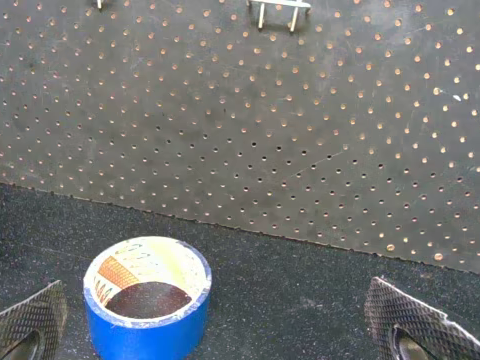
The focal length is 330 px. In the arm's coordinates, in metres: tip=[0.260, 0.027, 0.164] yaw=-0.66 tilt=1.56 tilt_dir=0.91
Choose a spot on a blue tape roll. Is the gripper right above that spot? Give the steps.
Blue tape roll: pixel (147, 335)
Spot straight below the gripper: below the image
Offset right in the image ≈ -0.031 m
Offset up in the image ≈ 0.058 m
Image right, in the arm's axes = (cos(yaw), sin(yaw)) = (cos(-0.66), sin(-0.66)) = (0.790, -0.613)
Image up, in the arm's axes = (-sin(yaw), cos(yaw)) = (0.613, 0.790)
Move = offset right × image right + offset up × image up = -0.031 × (0.790, -0.613) + 0.058 × (0.613, 0.790) = (0.011, 0.065) m
New position = tip + move = (0.260, 0.027) + (0.011, 0.065) = (0.271, 0.092) m
Length of the move = √(0.011² + 0.065²) = 0.066 m
Lined up (within 0.02 m)? 0.066 ≥ 0.02, so no
